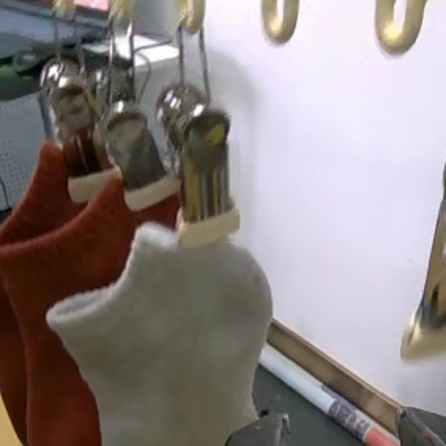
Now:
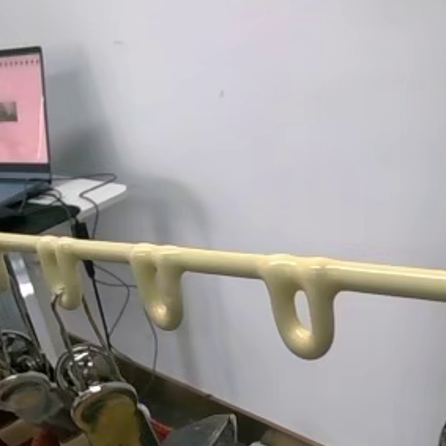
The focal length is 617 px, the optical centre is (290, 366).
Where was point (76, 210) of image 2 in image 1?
[129, 64]
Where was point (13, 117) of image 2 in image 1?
out of view
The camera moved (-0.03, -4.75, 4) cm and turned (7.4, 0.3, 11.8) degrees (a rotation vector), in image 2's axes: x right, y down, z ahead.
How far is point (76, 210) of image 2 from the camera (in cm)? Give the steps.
Same point in image 1: (129, 64)
Lens distortion: too large to triangulate
Depth ≈ 122.9 cm
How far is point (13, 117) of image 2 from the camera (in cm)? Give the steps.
Same point in image 1: out of view, so can't triangulate
Depth ≈ 131.2 cm
